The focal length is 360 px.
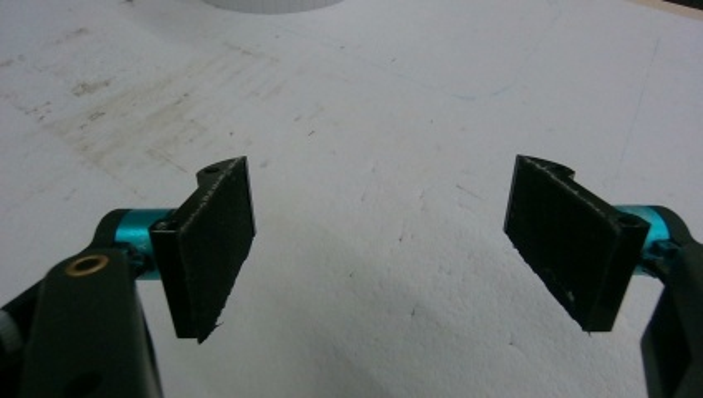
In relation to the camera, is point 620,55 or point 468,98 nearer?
point 468,98

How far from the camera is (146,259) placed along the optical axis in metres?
0.078

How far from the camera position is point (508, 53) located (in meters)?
0.252

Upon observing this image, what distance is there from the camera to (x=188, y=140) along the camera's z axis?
0.634 feet

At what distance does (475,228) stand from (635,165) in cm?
10.4

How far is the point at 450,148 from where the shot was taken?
7.72 inches

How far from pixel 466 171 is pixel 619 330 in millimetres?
92

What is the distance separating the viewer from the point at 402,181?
0.182 metres

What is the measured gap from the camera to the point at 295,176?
18.0 cm

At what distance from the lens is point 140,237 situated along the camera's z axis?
7.9 cm

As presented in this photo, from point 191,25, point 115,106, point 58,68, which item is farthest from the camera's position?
point 191,25

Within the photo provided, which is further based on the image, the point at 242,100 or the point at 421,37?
the point at 421,37

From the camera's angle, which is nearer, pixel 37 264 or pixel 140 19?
pixel 37 264

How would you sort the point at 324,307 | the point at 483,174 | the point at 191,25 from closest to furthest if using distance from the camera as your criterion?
the point at 324,307
the point at 483,174
the point at 191,25

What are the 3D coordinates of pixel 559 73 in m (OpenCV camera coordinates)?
(0.139, -0.083, 0.239)

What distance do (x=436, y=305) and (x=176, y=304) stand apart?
10.1 centimetres

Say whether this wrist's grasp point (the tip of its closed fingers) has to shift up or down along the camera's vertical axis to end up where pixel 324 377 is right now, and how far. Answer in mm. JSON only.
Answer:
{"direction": "down", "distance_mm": 56}

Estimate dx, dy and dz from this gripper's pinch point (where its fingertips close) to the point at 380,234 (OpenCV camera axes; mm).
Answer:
(5, 10, 51)

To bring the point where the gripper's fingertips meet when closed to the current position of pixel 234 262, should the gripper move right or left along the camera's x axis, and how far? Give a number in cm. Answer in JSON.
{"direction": "left", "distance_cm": 4.0}

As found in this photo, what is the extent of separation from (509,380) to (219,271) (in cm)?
10.8

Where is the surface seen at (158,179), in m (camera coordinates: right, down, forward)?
(-0.095, -0.009, 0.176)

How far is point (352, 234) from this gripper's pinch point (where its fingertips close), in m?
0.052

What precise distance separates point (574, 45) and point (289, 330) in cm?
27.6

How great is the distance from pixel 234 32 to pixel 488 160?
0.655 ft

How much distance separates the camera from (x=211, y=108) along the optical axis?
0.209 m

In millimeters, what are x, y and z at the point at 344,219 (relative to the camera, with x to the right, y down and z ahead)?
(-3, 10, 167)

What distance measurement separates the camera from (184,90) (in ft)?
0.721
